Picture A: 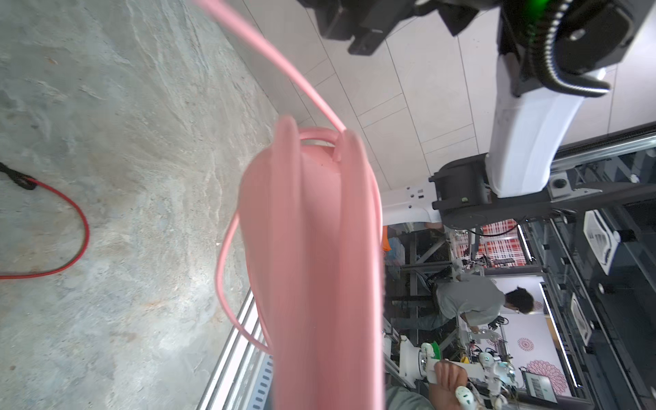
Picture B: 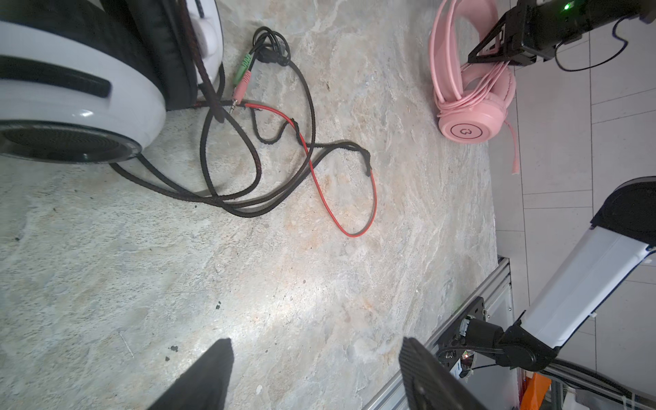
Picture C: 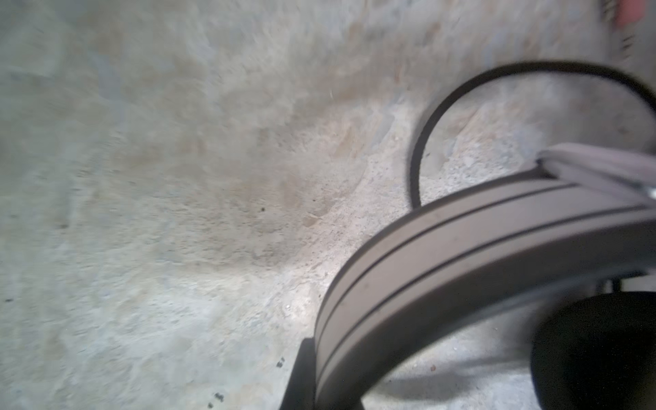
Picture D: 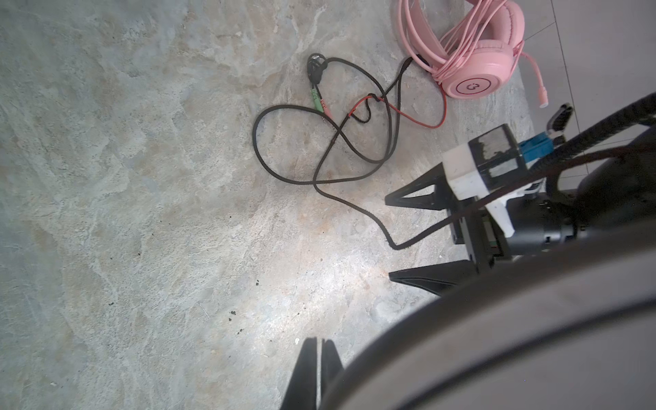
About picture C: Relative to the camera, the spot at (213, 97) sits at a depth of 118 millimeters.
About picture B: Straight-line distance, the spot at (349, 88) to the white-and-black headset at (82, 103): 293 millimeters.
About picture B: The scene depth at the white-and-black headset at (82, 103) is 107 millimeters.
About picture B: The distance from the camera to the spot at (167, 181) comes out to 198 millimeters.
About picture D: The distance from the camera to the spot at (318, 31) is 354 millimeters.
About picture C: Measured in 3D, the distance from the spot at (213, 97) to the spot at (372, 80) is 82 millimeters.
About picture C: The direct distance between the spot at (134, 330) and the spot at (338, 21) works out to 199 millimeters.
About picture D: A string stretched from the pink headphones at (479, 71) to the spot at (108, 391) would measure 655 millimeters.
